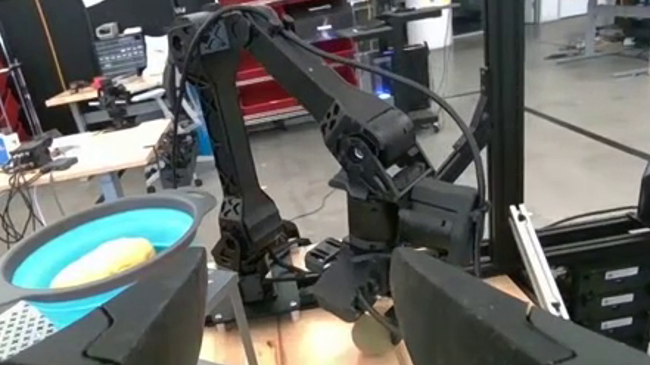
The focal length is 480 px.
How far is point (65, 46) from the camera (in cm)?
449.9
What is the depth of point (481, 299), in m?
0.077
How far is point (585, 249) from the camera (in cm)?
65.4
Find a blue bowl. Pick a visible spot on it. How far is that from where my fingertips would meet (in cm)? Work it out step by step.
Where the fingertips would meet: pixel (303, 273), depth ≈ 11.0 cm
Blue bowl: pixel (164, 225), depth ≈ 55.0 cm
Forward = object depth - fingertip depth = 55.0 - 11.0 = 44.0 cm
Right of the fingertips ≈ -11.9 cm
Down from the fingertips ≈ 2.3 cm
Straight-line distance = sqrt(forward^2 + right^2 + down^2) = sqrt(44.0^2 + (-11.9)^2 + 2.3^2) = 45.6 cm
